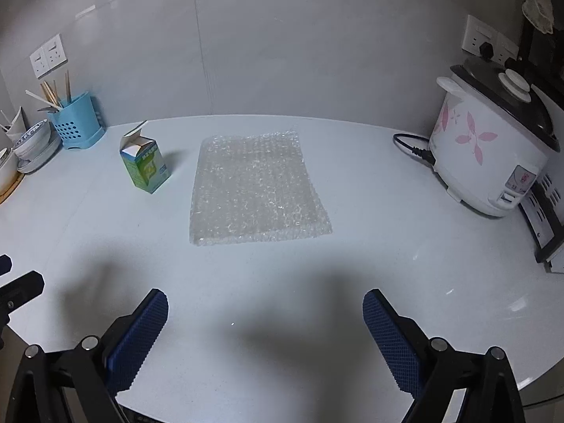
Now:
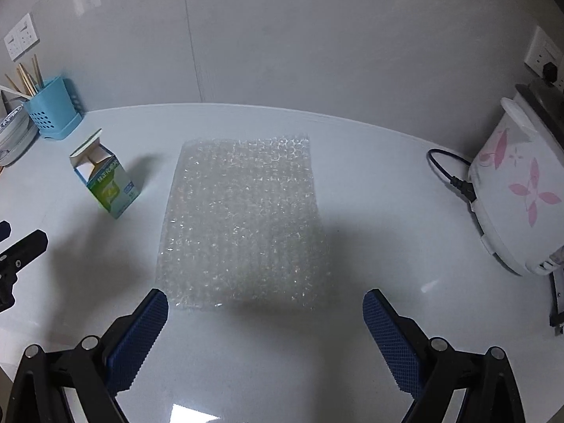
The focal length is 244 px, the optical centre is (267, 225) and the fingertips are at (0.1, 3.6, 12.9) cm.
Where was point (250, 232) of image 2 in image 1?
[260, 198]
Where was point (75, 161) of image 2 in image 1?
[123, 143]
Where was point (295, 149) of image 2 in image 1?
[288, 140]
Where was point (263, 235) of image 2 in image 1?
[270, 199]
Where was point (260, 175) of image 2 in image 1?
[264, 159]
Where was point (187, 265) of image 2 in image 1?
[214, 224]
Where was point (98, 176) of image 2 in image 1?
[142, 154]
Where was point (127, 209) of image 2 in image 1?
[160, 187]
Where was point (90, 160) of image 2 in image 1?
[135, 144]
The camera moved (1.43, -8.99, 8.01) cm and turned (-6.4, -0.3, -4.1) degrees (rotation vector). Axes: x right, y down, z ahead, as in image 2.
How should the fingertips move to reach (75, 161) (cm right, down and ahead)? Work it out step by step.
Match in image 1: (123, 143)
Lens distortion: large, but it mostly cancels out here
Corrected for the turn = (123, 143) rotated by (6.4, 0.3, 4.1) degrees = (125, 101)
Disparity in y = 101 - 161 = -60 px
Pixels from centre = 101 - 225 = -124 px
Depth = (focal length * move down - pixels from centre * move ahead) / disparity = (244 * (-8.99) - (-124) * 8.01) / (-60) = (-2193.56 - (-993.24)) / (-60) = -1200.32 / (-60) = 20.0 cm
Right of the camera: about -21.3 cm
Down from the camera: about -7.1 cm
From the fingertips = (right, down, depth) - fingertips = (-21.3, -7.1, 20.0) - (0.1, 3.6, 12.9) = (-21.4, -10.7, 7.1) cm
Between the fingers? no
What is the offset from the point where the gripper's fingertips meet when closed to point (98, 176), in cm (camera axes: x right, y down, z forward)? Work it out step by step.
Match in image 1: (142, 154)
Lens distortion: large, but it mostly cancels out here
Corrected for the turn = (142, 154) rotated by (6.4, 0.3, 4.1) degrees = (145, 114)
Disparity in y = 114 - 176 = -62 px
Pixels from centre = 114 - 225 = -111 px
Depth = (focal length * move down - pixels from centre * move ahead) / disparity = (244 * (-8.99) - (-111) * 8.01) / (-62) = (-2193.56 - (-889.11)) / (-62) = -1304.45 / (-62) = 21.0 cm
Right of the camera: about -18.1 cm
Down from the camera: about -5.3 cm
From the fingertips = (right, down, depth) - fingertips = (-18.1, -5.3, 21.0) - (0.1, 3.6, 12.9) = (-18.2, -8.9, 8.1) cm
Between the fingers? no
